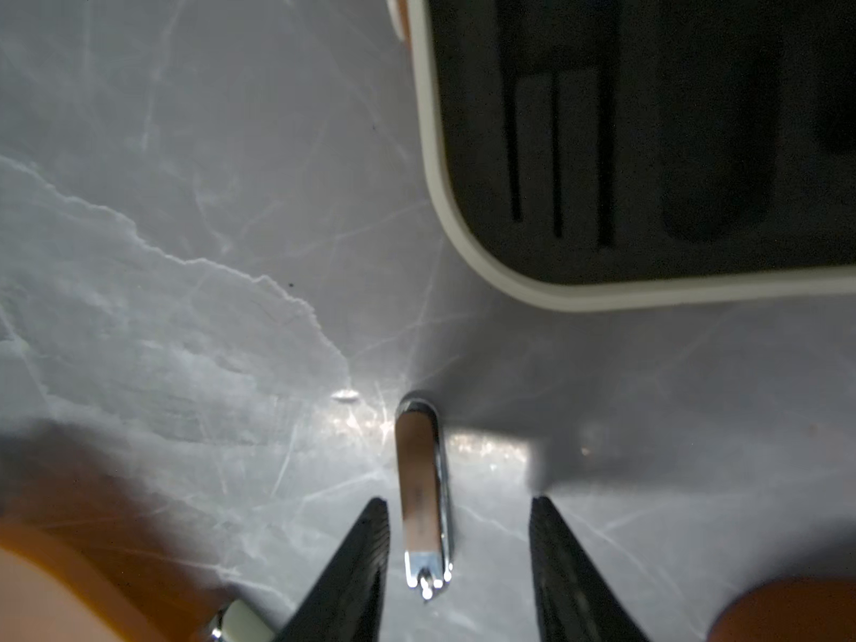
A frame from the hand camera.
[request] I want to know how far the brown-topped clipper at (419, 490) is from the camera. Round it. Write numbers in words.
[reply] ten centimetres
